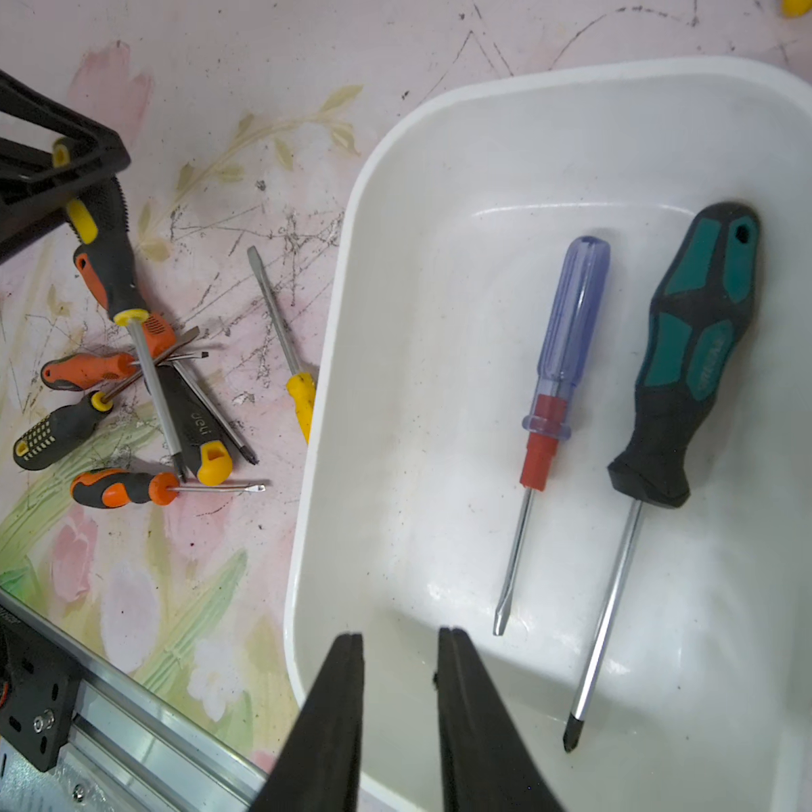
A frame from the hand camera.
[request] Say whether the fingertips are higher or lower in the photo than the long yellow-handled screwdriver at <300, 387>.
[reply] lower
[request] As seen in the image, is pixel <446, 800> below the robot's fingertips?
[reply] yes
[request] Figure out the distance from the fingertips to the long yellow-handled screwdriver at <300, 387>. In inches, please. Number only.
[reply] 7.0
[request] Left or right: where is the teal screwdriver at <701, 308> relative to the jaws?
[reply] right
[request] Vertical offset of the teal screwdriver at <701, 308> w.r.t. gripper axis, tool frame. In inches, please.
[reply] up by 1.6
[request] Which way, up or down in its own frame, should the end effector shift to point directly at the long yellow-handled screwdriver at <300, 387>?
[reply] down
